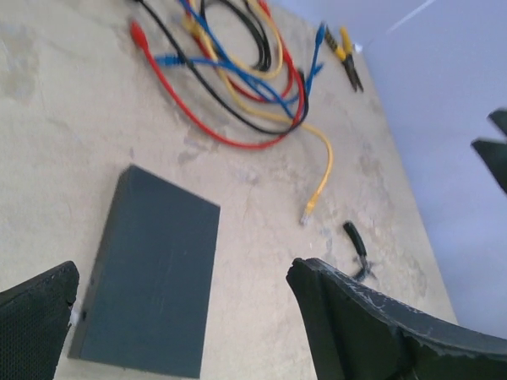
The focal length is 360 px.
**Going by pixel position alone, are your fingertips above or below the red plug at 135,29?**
below

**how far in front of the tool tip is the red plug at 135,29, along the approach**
0.325 meters

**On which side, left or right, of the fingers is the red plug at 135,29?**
left

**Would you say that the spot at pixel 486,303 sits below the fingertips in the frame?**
yes

